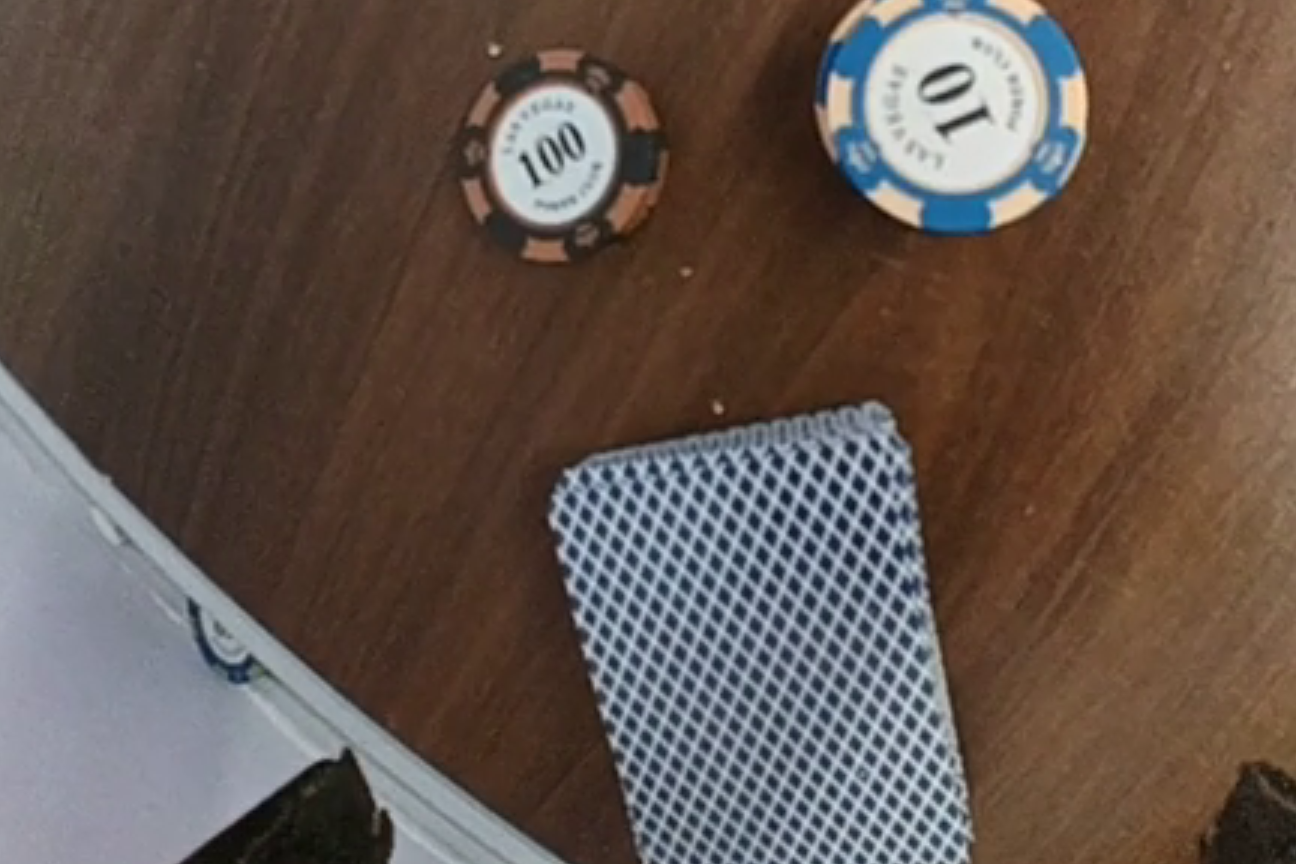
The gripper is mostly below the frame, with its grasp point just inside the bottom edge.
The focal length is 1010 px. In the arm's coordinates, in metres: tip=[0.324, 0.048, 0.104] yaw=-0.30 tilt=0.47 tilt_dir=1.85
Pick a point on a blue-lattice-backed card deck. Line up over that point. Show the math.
Blue-lattice-backed card deck: pixel (745, 577)
Where the gripper would land: (913, 616)
Offset right in the image: about -0.029 m
Offset up in the image: about 0.005 m
Image right, in the arm's axes = (cos(yaw), sin(yaw)) = (cos(-0.30), sin(-0.30)) = (0.955, -0.296)
Image up, in the arm's axes = (-sin(yaw), cos(yaw)) = (0.296, 0.955)
Move = offset right * image right + offset up * image up = -0.029 * (0.955, -0.296) + 0.005 * (0.296, 0.955) = (-0.026, 0.013) m
Goal = tip + move = (0.324, 0.048) + (-0.026, 0.013) = (0.298, 0.061) m
Length of the move = sqrt((-0.026)^2 + 0.013^2) = 0.029 m
Lined up to begin with (within 0.02 m)? 0.029 >= 0.02, so no
